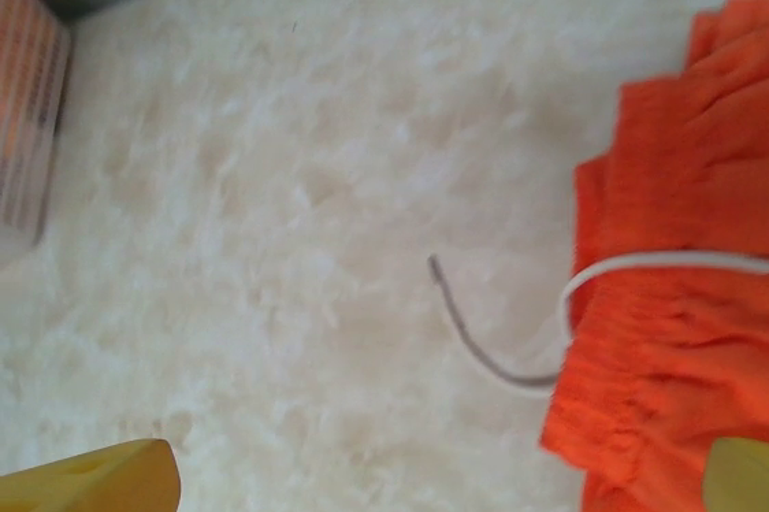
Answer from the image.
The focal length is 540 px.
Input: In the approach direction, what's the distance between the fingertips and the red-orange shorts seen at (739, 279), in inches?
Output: Roughly 4.5 inches ahead of the tips.
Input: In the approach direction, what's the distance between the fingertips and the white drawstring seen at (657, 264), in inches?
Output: Roughly 5.0 inches ahead of the tips.
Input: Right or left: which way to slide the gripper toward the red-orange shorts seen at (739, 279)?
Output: Confirmed: right.
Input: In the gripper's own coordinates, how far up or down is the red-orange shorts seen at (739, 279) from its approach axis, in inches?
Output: In the gripper's frame, the vertical correction needed to align with the red-orange shorts seen at (739, 279) is 0.9 inches down.
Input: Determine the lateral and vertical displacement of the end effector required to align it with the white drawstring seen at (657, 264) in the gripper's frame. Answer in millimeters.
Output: In gripper coordinates, pointing the fingers straight at the white drawstring seen at (657, 264) calls for a shift of 89 millimeters right and 23 millimeters down.
